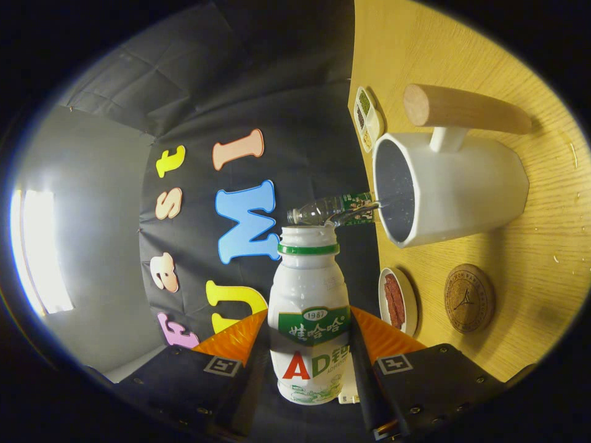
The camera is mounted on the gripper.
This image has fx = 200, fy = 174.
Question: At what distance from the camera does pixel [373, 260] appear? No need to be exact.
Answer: 71 centimetres

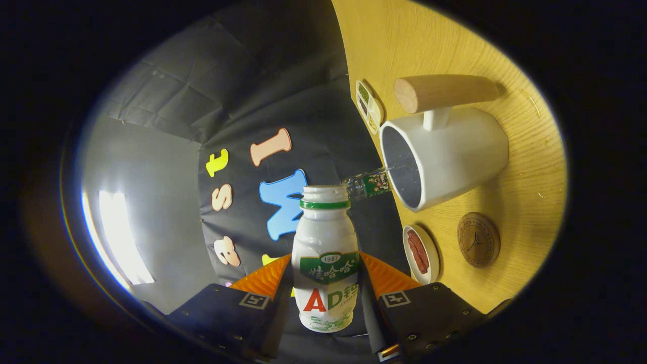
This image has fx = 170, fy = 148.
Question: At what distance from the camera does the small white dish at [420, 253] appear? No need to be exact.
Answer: 30 centimetres

